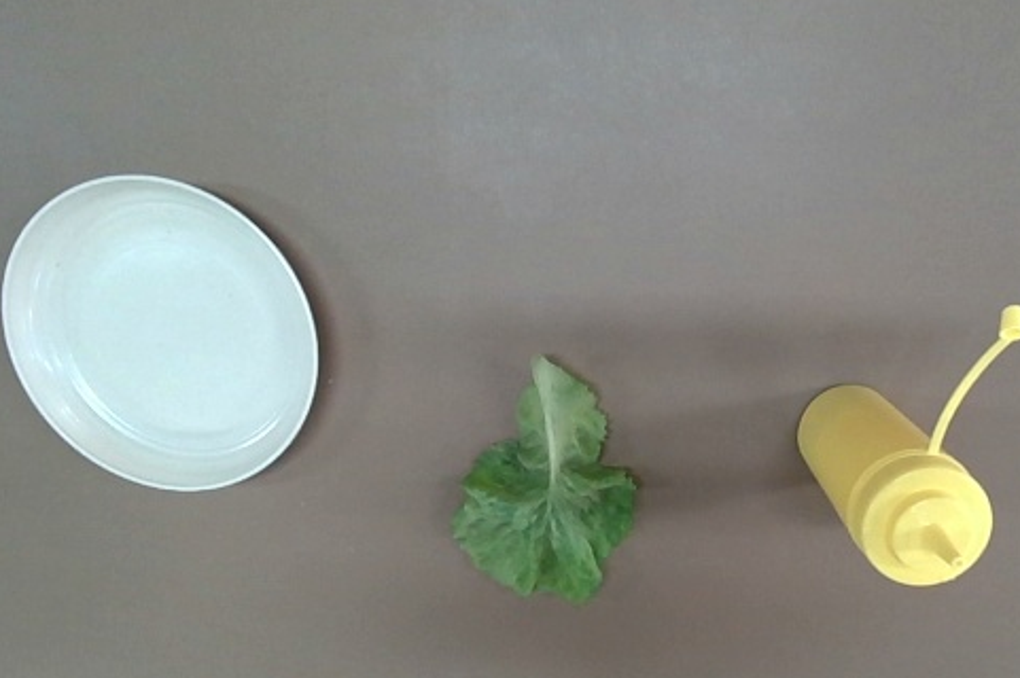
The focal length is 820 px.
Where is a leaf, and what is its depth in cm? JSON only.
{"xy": [543, 518], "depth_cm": 55.0}
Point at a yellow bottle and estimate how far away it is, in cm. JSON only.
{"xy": [915, 509], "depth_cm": 37.6}
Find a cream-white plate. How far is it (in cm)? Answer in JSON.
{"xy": [162, 337], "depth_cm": 53.2}
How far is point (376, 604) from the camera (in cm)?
59.5
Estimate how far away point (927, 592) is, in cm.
57.7
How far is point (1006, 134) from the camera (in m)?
0.480
